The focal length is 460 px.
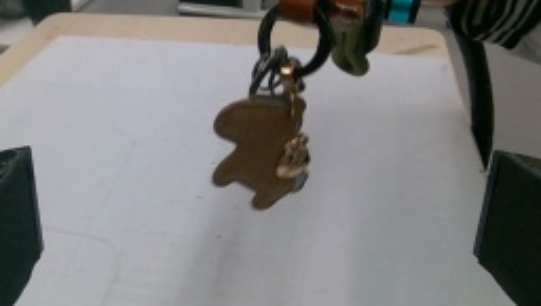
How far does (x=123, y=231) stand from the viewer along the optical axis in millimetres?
346

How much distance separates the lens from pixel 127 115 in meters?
0.46

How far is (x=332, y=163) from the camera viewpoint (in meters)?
0.41

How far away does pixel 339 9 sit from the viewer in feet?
0.54

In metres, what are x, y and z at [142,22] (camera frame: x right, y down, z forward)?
(-0.194, -0.198, 0.670)

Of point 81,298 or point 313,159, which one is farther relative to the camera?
point 313,159

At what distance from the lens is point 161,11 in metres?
2.27

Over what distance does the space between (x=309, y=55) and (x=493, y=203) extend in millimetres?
492

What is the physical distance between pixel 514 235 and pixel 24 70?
22.61 inches

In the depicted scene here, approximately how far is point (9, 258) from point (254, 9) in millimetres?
2166

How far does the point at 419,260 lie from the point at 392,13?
187 mm

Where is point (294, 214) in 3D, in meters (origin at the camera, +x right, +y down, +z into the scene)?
(0.018, 0.048, 0.366)

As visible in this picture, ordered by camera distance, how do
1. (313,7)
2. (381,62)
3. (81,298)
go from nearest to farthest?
(313,7)
(81,298)
(381,62)

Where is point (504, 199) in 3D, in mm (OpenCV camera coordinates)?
(44, 9, 94)

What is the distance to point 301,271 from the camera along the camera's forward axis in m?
0.33

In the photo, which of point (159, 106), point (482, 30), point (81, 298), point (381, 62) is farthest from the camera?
point (381, 62)

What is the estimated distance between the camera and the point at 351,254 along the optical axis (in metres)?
0.34

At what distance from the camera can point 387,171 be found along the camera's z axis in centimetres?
40.8

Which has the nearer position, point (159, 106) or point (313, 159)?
point (313, 159)

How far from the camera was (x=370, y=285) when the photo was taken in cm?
31.9

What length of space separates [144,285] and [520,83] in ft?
6.11

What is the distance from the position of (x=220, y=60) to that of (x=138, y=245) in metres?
0.29
